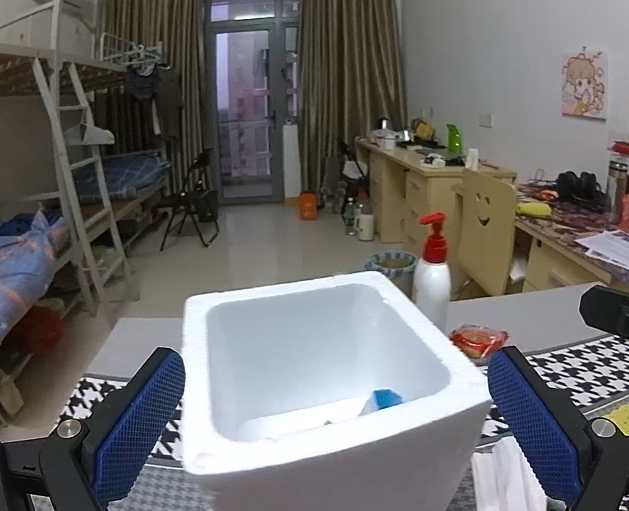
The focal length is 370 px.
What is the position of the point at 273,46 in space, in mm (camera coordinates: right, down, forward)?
(-465, -2191, 3423)

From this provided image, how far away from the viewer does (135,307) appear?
199.9cm

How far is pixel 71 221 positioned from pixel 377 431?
2017 millimetres

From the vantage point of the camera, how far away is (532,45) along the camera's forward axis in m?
1.449

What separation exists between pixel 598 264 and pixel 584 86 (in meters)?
1.024

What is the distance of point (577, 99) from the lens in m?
1.214

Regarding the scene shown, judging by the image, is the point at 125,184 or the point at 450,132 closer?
the point at 450,132

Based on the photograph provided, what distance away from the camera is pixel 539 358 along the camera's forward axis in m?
0.422

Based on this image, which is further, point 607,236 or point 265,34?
point 265,34

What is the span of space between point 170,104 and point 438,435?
144.15 inches

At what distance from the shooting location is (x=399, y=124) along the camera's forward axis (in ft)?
11.836

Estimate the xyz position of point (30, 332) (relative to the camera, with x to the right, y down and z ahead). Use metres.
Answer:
(-1.331, 0.371, 1.314)

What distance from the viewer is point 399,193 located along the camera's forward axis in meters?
2.598

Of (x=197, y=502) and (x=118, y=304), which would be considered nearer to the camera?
(x=197, y=502)

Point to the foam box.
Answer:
(333, 424)

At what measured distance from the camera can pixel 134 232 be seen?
290.0 centimetres

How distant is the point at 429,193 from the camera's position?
5.871 ft

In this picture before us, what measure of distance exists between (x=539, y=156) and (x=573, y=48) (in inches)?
23.89
